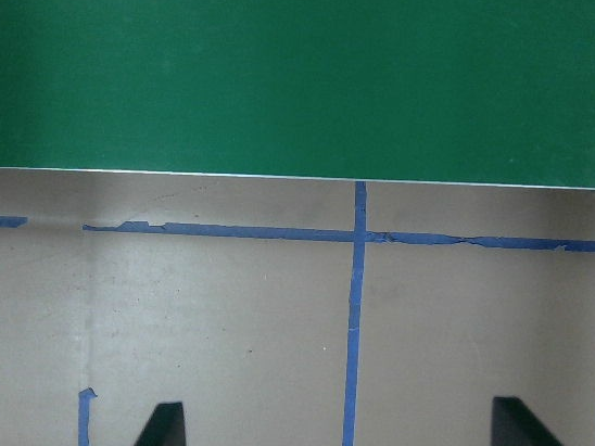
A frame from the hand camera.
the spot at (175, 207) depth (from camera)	18 inches
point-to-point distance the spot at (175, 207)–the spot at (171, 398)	7 inches
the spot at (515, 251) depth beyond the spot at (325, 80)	3 inches
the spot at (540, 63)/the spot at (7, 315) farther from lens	the spot at (7, 315)
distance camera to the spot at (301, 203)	18 inches
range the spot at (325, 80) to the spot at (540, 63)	6 inches
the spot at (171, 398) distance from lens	18 inches
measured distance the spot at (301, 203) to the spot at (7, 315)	12 inches
